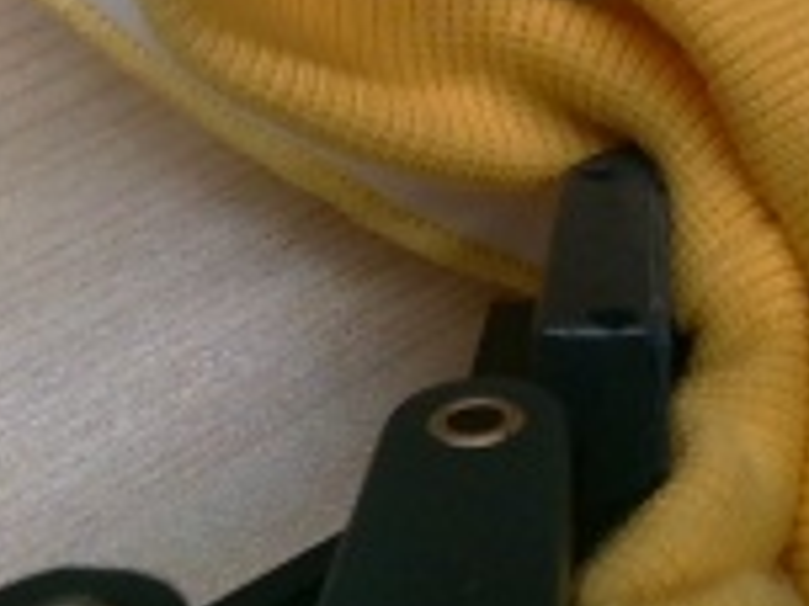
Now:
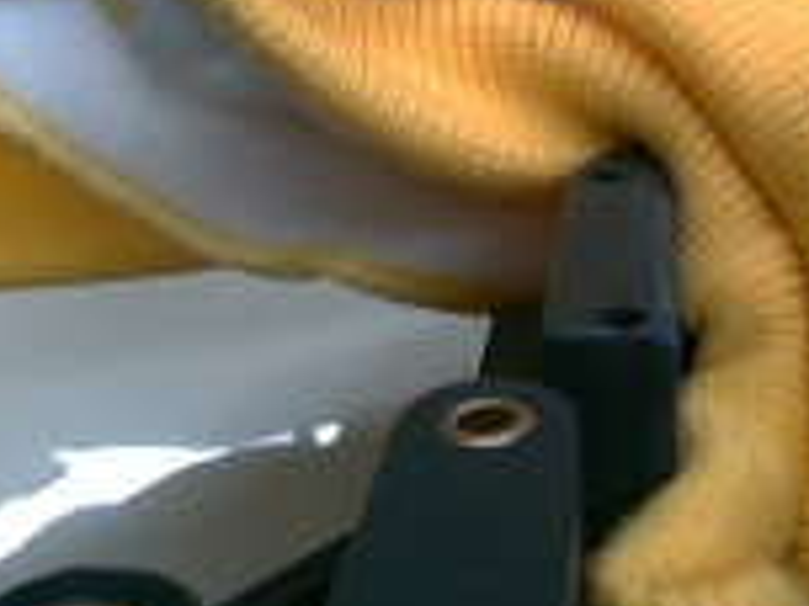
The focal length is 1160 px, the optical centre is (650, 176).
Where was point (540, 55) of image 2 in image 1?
moved
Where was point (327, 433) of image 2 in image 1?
out of view
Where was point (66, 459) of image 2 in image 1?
out of view
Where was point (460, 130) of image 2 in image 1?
moved
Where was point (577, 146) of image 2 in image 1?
moved
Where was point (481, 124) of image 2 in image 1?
moved
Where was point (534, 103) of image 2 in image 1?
moved
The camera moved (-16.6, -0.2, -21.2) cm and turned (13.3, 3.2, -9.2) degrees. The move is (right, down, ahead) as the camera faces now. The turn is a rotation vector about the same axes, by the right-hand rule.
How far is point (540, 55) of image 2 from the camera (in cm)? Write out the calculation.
Match in image 1: it moved, so can't triangulate
Depth ≈ 9.8 cm
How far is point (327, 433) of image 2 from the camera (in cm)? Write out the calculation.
Match in image 1: out of view, so can't triangulate
Depth ≈ 24.6 cm
